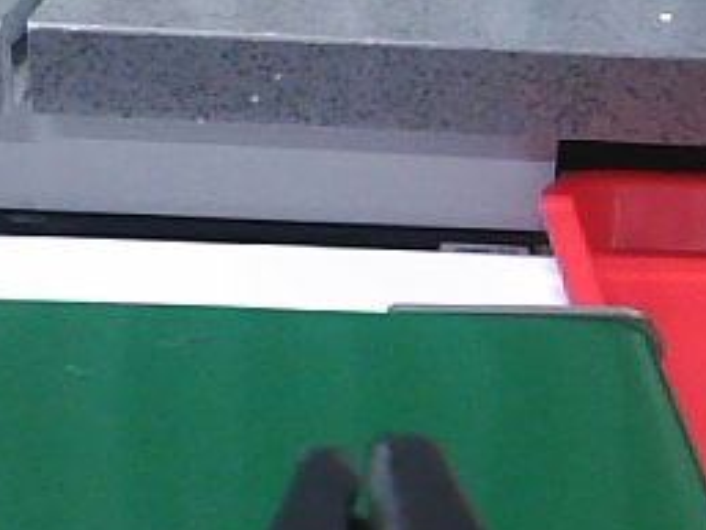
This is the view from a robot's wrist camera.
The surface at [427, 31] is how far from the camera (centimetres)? Approximately 52.9 cm.
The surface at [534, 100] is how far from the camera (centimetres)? Approximately 52.6 cm.
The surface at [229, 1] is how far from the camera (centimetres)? Approximately 55.3 cm.
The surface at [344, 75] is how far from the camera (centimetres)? Approximately 52.3 cm.
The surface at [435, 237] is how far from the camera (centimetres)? Approximately 57.4 cm.
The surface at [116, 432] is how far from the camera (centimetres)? Approximately 32.5 cm.
